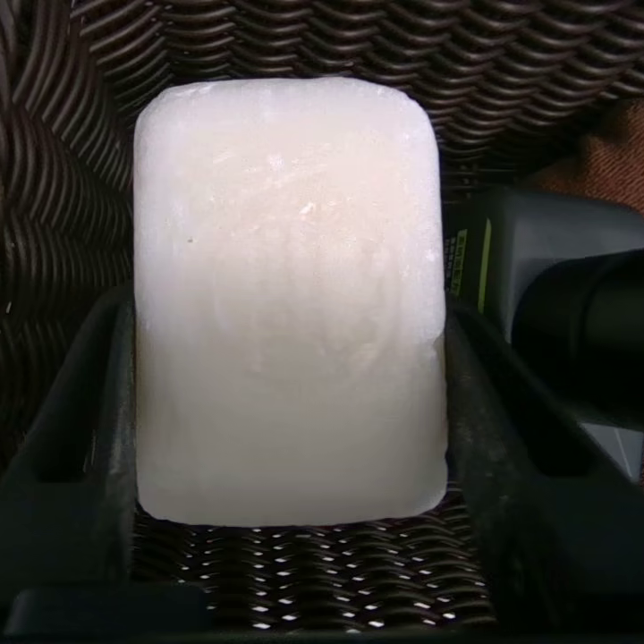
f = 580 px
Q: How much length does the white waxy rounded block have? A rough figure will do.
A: About 0.09 m.
